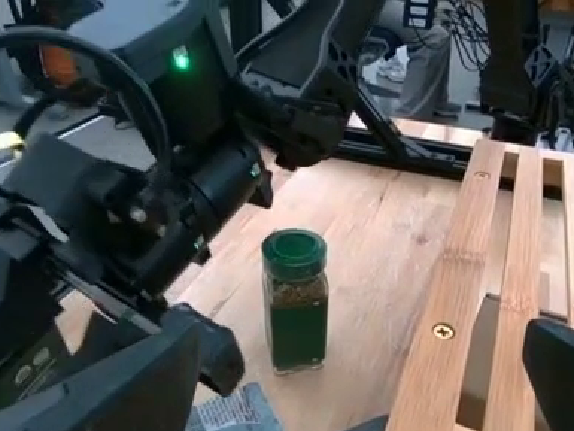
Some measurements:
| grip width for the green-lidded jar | 0.044 metres |
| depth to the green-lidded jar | 0.334 metres |
